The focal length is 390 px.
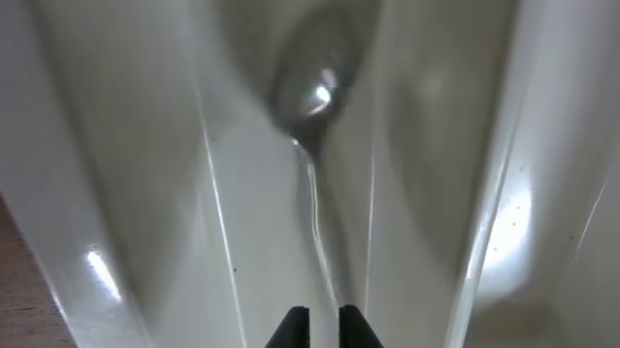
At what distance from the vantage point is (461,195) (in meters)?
0.13

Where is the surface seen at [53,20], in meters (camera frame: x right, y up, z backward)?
(-0.066, 0.039, -0.103)

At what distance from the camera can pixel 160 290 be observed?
14.6cm

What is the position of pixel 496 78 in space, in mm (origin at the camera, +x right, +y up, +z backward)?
(56, 29, -116)

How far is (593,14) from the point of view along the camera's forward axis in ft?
0.36

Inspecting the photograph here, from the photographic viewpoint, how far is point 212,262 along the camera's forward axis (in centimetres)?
14.2

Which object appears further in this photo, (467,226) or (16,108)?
(467,226)

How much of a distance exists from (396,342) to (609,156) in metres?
0.11

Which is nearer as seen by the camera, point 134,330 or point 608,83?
point 608,83

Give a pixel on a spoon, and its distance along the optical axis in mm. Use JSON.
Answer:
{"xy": [316, 86], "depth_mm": 114}

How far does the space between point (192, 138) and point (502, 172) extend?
10.3 centimetres

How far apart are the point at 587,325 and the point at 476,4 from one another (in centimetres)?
12.8

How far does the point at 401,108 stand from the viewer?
0.12m

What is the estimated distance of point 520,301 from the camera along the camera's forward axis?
6.37 inches

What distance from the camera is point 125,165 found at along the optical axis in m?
0.12

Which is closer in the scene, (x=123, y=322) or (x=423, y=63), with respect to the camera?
(x=423, y=63)

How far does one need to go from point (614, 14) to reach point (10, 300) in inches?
8.86

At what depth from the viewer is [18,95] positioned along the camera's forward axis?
0.367 ft
